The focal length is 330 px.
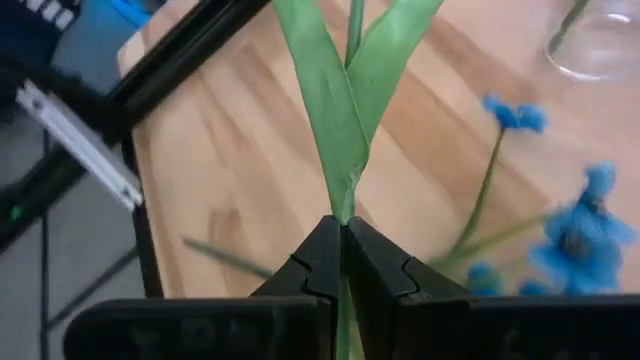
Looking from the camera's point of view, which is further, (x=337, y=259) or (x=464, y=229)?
(x=464, y=229)

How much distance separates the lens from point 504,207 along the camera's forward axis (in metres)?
0.182

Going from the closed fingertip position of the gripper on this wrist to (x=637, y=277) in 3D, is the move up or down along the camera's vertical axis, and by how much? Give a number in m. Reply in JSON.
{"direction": "down", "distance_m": 0.027}

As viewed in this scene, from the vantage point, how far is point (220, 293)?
0.824 feet

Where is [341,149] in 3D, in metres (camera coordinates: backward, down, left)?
(-0.109, -0.010, -0.008)

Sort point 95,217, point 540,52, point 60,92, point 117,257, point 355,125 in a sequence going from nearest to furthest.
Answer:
point 355,125 < point 540,52 < point 60,92 < point 117,257 < point 95,217

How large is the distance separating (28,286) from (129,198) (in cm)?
224.3

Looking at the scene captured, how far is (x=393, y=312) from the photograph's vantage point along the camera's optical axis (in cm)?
6.0

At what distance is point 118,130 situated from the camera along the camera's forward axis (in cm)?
37.9

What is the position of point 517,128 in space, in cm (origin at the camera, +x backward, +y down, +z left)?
(-19.4, -3.0, -12.0)

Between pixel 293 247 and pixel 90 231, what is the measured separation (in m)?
2.006

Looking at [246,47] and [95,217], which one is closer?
[246,47]

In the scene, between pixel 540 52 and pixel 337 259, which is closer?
pixel 337 259

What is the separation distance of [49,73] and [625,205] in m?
0.456

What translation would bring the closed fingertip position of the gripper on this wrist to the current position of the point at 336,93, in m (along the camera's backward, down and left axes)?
(-0.001, -0.047, 0.004)

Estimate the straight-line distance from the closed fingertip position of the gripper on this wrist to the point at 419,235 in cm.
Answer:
10.4

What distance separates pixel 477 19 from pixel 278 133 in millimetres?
175

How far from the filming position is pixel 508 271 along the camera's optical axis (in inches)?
6.71

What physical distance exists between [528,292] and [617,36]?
0.157 meters

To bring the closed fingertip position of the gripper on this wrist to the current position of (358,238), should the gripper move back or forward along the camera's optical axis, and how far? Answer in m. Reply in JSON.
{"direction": "back", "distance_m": 0.023}

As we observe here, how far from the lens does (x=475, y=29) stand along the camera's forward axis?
0.753ft

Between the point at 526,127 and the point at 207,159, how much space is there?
10.31 inches

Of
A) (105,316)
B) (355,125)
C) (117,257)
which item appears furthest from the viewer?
(117,257)

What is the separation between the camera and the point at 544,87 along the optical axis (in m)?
0.195

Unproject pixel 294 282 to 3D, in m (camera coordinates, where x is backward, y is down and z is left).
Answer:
(-0.063, 0.020, 0.005)

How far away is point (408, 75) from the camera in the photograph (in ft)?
0.794

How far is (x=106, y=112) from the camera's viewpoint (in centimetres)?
36.3
